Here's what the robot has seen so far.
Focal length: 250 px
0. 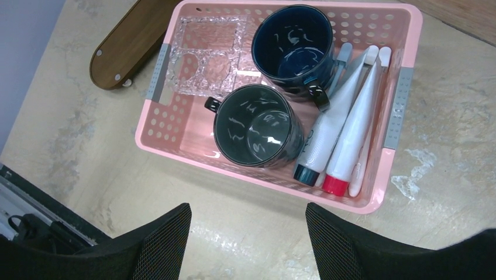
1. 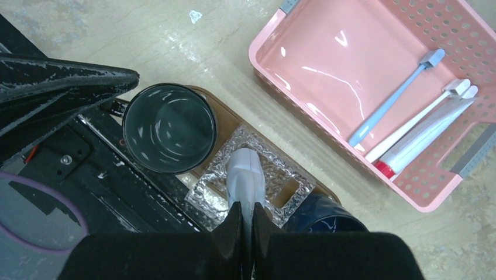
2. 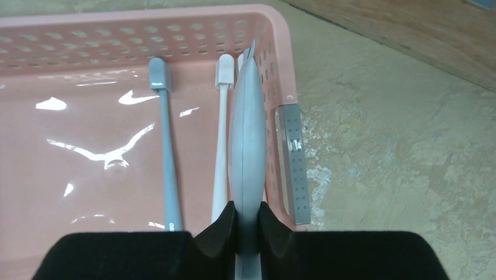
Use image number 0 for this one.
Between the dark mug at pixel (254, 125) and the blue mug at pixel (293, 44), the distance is 117 mm.
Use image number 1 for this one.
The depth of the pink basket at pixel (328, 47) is 357 mm.
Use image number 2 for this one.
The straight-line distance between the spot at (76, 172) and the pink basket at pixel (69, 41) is 117 mm.
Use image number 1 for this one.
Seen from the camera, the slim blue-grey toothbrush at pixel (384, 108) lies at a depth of 364 mm.
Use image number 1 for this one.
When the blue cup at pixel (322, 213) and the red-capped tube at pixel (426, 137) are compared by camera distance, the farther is the red-capped tube.
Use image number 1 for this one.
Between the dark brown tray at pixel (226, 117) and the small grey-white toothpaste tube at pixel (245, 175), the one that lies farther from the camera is the dark brown tray.
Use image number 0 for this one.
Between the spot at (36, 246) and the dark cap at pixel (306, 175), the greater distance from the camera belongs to the spot at (36, 246).
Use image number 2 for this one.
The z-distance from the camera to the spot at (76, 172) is 226 mm.
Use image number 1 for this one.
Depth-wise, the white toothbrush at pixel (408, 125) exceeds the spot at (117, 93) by 243 mm.
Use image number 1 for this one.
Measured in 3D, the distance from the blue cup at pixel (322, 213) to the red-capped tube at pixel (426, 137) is 197 mm.
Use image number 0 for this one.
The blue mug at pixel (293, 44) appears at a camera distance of 327 mm.
